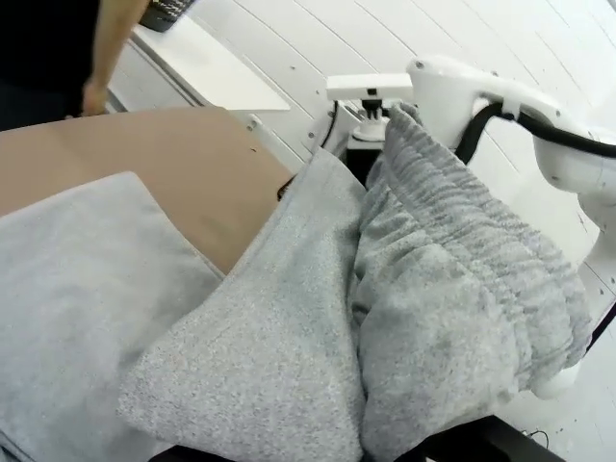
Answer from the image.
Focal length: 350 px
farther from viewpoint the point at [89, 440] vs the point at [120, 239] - the point at [120, 239]
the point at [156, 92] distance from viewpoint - 170.3 cm
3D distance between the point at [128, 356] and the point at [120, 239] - 12.4 cm
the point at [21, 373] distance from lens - 16.5 cm
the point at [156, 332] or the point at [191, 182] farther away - the point at [191, 182]
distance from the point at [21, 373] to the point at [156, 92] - 188.9 cm
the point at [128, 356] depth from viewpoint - 24.2 cm
